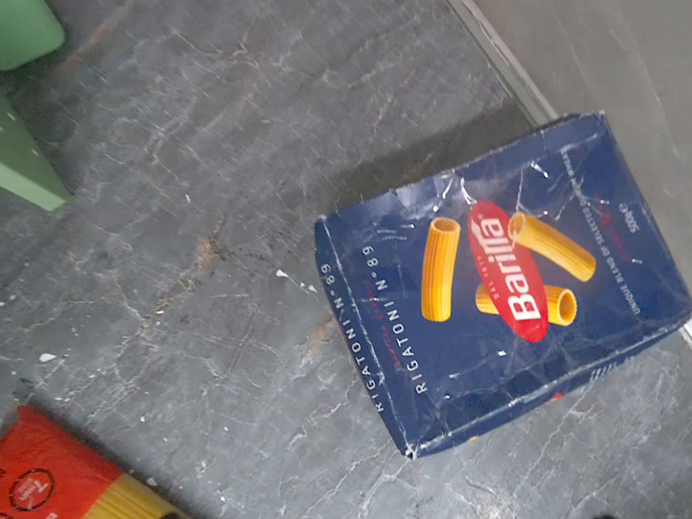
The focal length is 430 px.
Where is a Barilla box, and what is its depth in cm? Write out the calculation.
Location: (503, 288)
Edges: (348, 348), (651, 216)
Apparent size = sqrt((651 - 348)^2 + (348 - 216)^2) = 331 px
True size ≈ 20.8 cm
Depth = focal length * true size / apparent size = 430 * 20.8 / 331 = 27.0 cm
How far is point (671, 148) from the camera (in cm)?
33.4
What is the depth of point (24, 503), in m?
0.249
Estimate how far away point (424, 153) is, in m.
0.343
